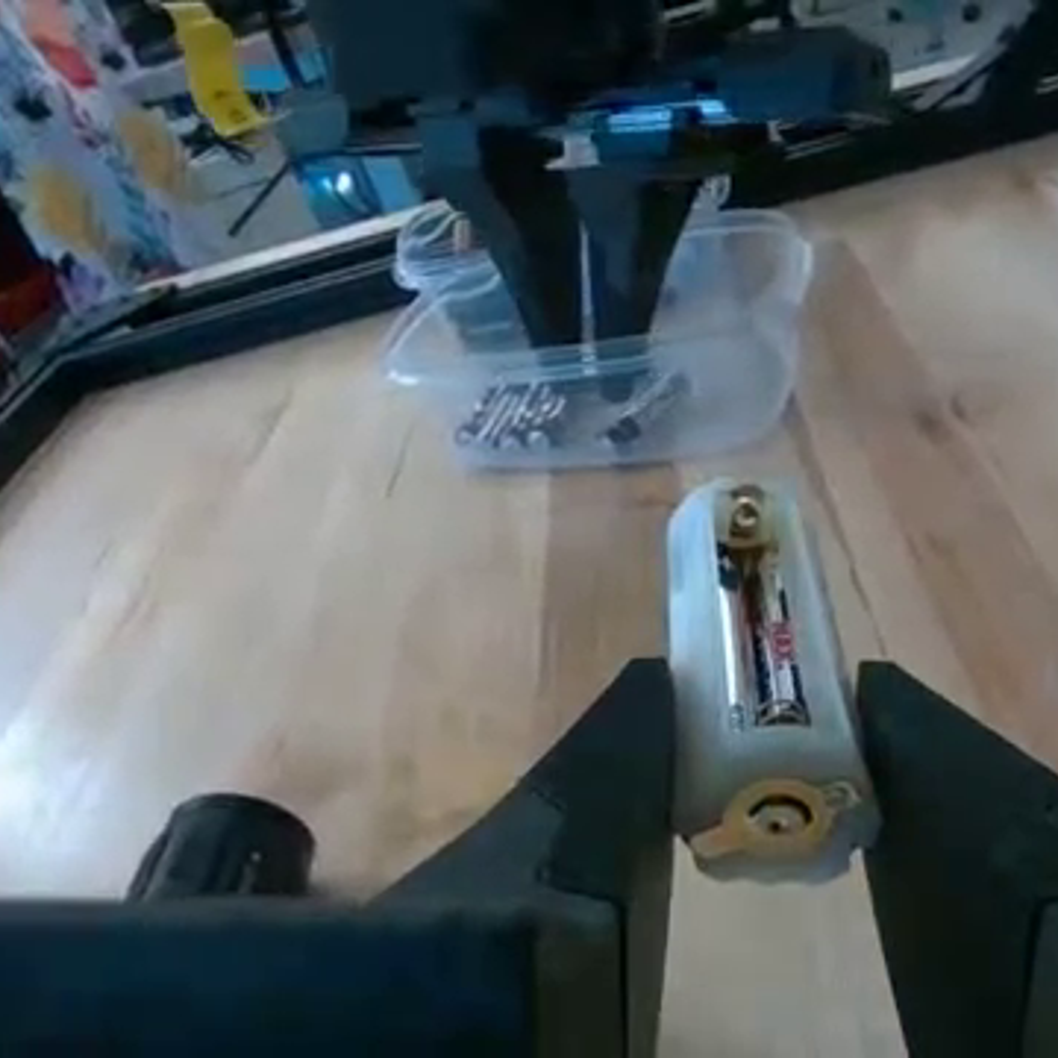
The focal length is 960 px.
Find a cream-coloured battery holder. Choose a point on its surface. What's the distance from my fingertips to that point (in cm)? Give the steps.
Where the fingertips would meet: at (756, 701), depth ≈ 11.0 cm
Cream-coloured battery holder: at (774, 806), depth ≈ 9.0 cm
Ahead = object depth − fingertip depth = 9.0 − 11.0 = -2.0 cm
Right of the fingertips ≈ 0.0 cm
Down from the fingertips ≈ 0.7 cm
Total distance = √(ahead² + right² + down²) = √((-2.0)² + 0.0² + 0.7²) = 2.1 cm
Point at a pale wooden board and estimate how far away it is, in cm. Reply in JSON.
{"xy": [254, 606], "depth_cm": 31.3}
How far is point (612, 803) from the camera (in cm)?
7.1
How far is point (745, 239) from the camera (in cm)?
35.5
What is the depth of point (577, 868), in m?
0.06
